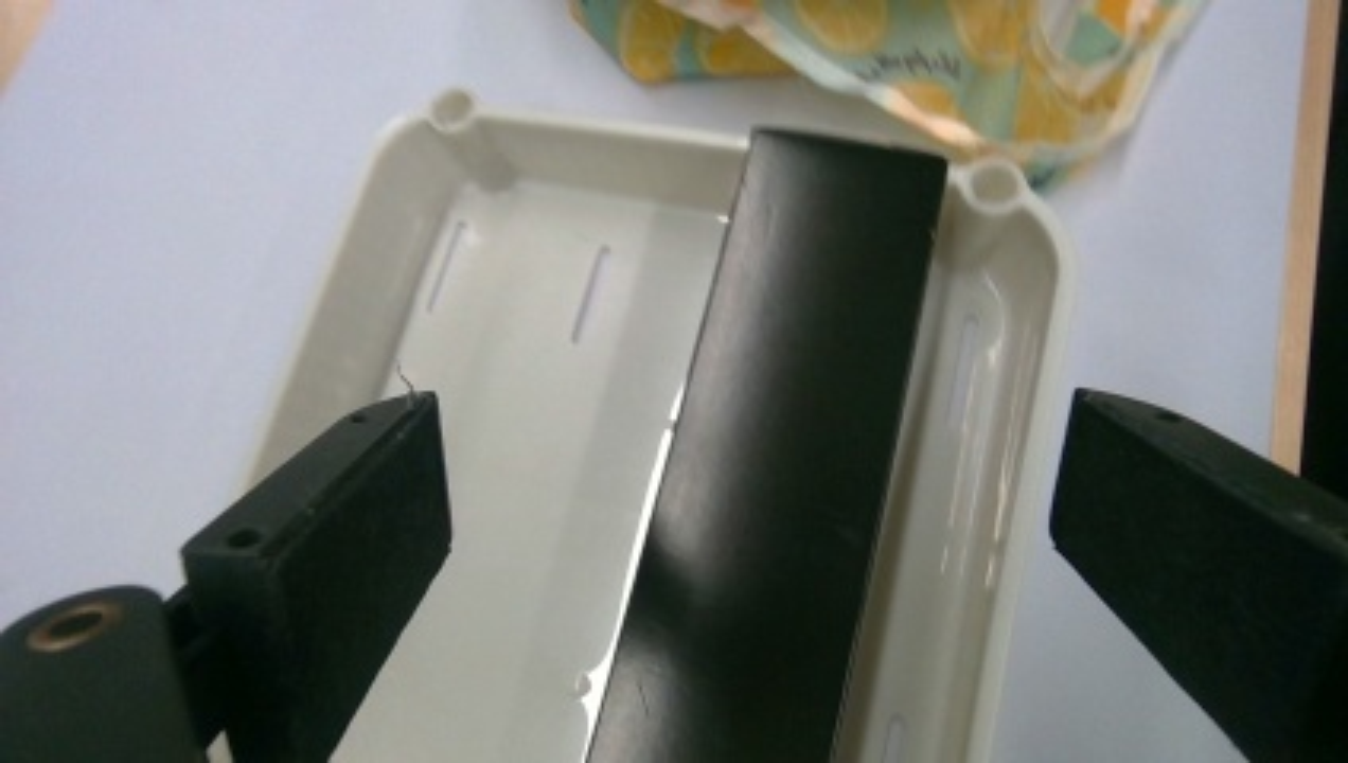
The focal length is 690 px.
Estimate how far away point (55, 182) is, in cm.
29.0
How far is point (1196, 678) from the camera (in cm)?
7.2
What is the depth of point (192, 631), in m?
0.061
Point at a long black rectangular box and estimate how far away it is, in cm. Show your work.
Location: (790, 462)
Edge pixels: (674, 439), (886, 484)
Size in the image = √((886 − 674)² + (484 − 439)²) = 217 px
True size ≈ 4.6 cm
Distance = focal length × true size ÷ size in the image = 690 × 4.6 ÷ 217 = 14.6 cm
